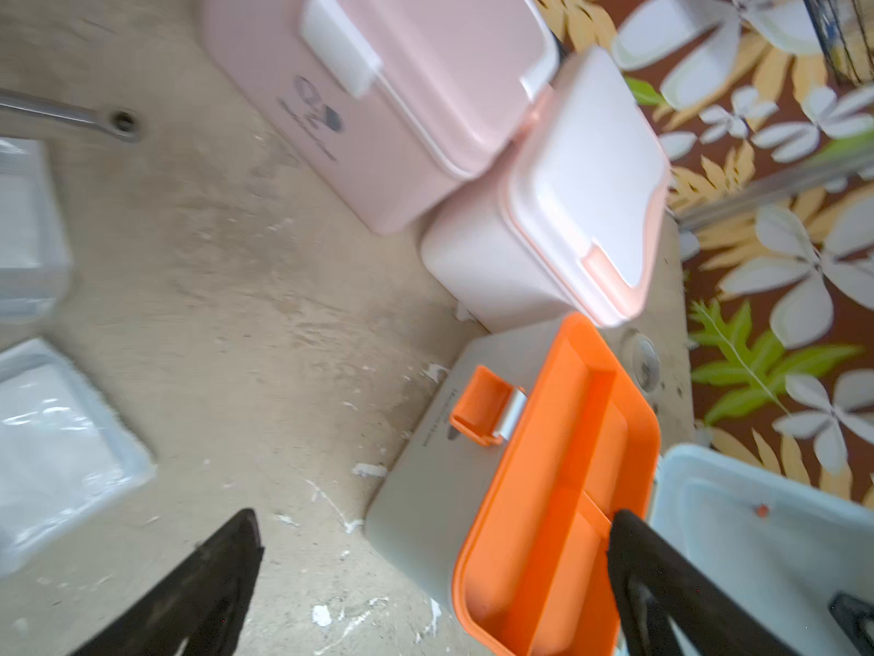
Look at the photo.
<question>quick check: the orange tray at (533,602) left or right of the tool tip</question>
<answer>right</answer>
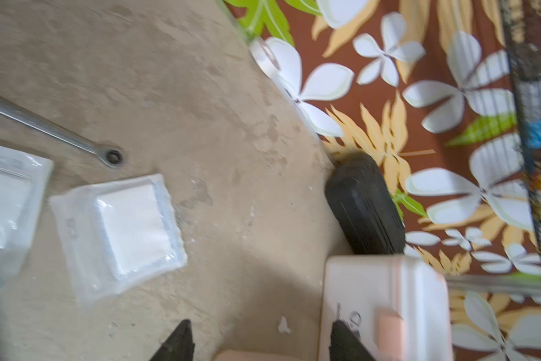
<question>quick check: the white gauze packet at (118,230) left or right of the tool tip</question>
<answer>left</answer>
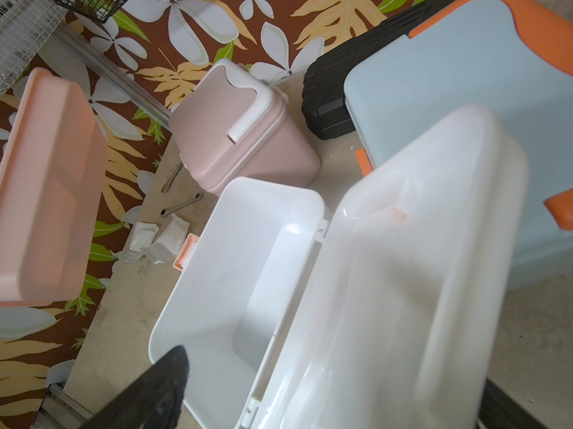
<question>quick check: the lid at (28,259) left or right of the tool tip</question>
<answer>left</answer>
